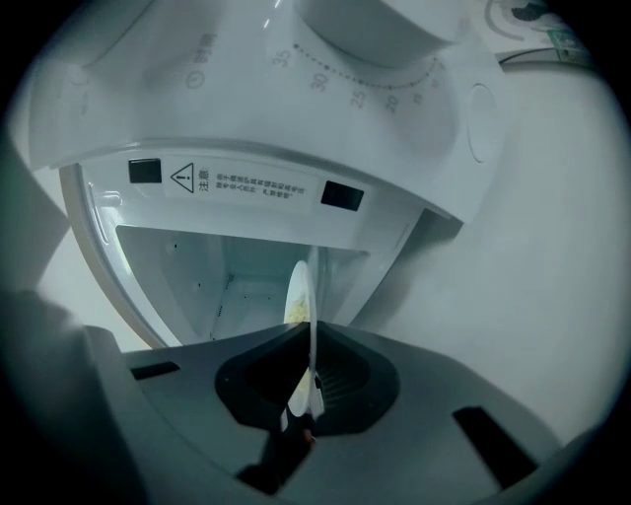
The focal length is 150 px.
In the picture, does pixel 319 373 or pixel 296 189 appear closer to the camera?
pixel 296 189

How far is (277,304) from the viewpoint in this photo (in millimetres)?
371

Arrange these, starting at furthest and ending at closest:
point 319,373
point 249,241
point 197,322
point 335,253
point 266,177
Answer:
point 249,241 → point 197,322 → point 335,253 → point 319,373 → point 266,177

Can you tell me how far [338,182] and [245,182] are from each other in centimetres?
4.4

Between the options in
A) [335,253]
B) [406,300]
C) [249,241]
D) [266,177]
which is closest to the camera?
[266,177]

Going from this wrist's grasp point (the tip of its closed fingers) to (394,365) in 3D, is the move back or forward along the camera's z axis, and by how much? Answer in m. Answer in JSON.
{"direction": "back", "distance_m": 0.057}

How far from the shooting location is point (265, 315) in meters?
0.341

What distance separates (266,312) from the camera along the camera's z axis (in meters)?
0.349

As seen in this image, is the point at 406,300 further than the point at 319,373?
Yes

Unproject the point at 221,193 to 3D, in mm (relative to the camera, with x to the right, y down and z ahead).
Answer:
(-44, -27, 60)

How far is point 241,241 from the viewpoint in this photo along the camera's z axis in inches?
13.16

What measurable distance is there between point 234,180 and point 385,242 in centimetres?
10.1

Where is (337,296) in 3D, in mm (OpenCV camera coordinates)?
(24, 47, 155)

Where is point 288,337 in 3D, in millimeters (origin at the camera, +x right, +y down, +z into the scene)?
(-16, 49, 78)

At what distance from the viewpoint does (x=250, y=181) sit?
6.1 cm

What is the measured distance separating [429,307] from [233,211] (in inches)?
5.82

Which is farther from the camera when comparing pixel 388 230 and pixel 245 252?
pixel 245 252

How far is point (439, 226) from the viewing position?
0.307 ft

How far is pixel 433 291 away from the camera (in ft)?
0.314

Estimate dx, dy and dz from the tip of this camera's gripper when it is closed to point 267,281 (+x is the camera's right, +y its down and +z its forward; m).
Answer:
(-0.128, 0.029, 0.300)

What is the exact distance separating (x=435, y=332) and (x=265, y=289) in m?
0.383

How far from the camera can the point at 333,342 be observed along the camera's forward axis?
8.0 centimetres

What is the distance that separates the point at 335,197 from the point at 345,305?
117 millimetres

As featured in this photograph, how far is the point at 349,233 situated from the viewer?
0.091 meters

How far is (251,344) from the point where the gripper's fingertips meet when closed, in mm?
50

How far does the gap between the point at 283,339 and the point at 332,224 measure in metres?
0.071

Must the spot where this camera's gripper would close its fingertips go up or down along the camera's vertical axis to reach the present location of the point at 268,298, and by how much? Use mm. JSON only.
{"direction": "down", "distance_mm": 70}
